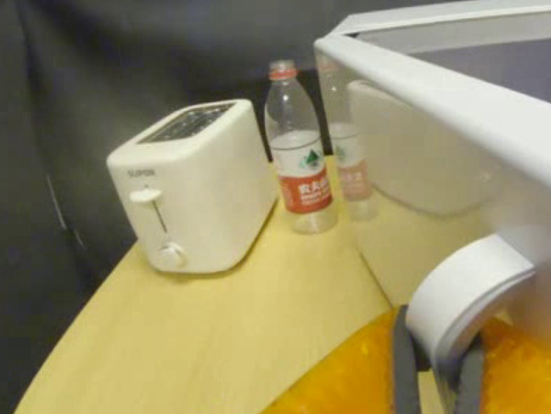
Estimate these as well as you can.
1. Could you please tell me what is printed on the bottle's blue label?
The bottle's label is actually red and white, with a green emblem and white lettering on it.
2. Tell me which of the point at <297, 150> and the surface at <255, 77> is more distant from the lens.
The surface at <255, 77>.
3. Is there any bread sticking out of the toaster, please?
No, there is no bread sticking out of the toaster.
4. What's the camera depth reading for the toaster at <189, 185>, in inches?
19.5 inches.
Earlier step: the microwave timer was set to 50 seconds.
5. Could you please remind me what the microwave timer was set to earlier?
50 seconds
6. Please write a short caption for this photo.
Kitchen items on a light wooden tabletop
